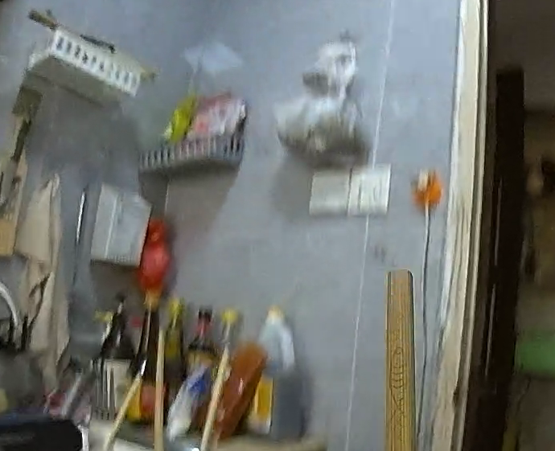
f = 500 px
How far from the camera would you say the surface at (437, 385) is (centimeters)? 81.4 cm.
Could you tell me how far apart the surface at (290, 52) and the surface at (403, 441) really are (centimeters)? 119.2 cm.
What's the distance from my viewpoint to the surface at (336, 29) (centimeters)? 114.1 cm.
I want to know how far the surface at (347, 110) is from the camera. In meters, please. 0.974 m.
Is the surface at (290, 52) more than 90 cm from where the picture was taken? Yes.
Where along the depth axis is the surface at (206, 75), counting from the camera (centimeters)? 135.1 cm.
